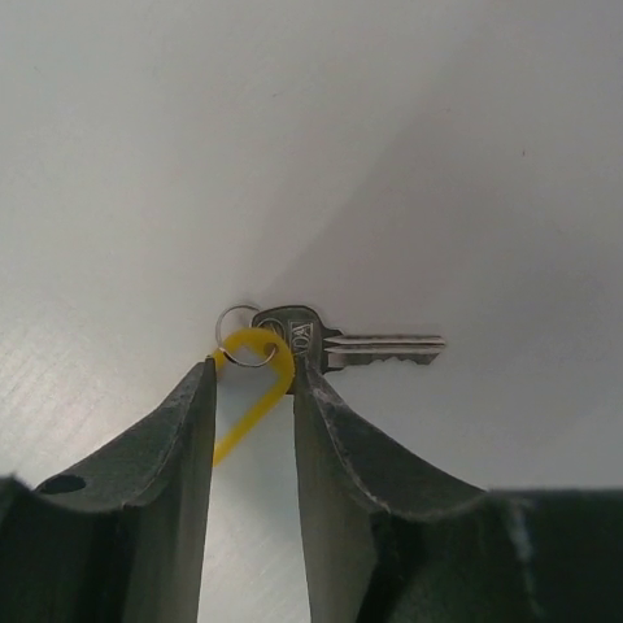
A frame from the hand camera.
Q: The yellow tag — depth? A rough figure will do. Say it as you would aloud.
A: one hundred fifty-five millimetres
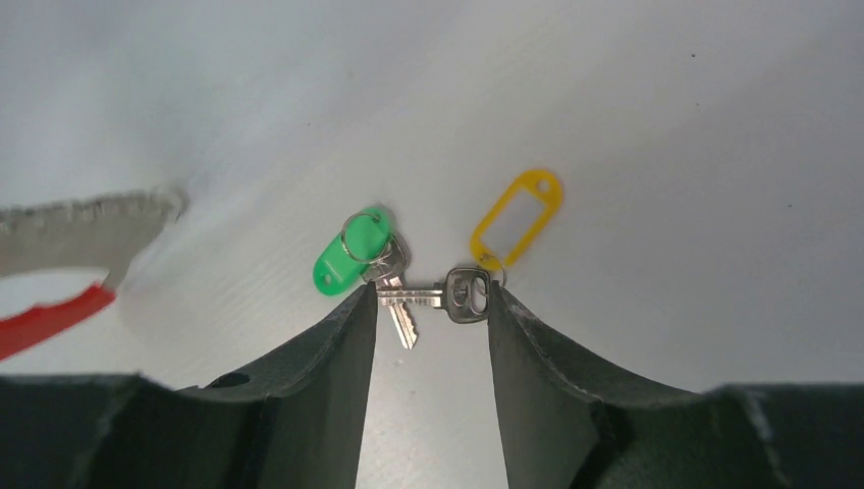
Q: The yellow-orange key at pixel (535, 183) — depth? A rough figure will do. Say it as you would aloud.
A: one hundred ninety millimetres
